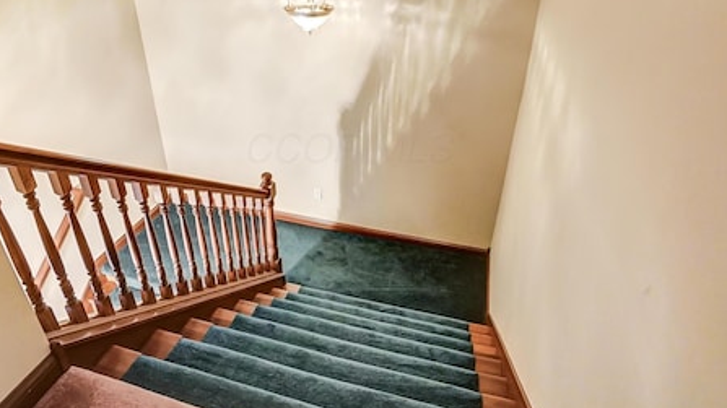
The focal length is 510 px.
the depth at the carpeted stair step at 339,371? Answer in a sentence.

The carpeted stair step at 339,371 is at a depth of 1.36 m.

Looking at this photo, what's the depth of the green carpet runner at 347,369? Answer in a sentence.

From where the picture was taken, the green carpet runner at 347,369 is about 1.37 m away.

